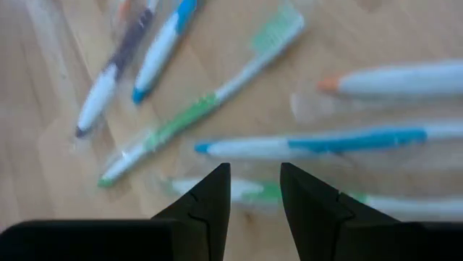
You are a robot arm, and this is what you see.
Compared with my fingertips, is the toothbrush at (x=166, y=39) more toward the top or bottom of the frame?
top
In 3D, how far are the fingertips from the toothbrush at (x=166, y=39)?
approximately 12.2 centimetres
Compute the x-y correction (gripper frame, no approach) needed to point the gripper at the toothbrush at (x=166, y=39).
left: 5.9 centimetres, then up: 5.9 centimetres
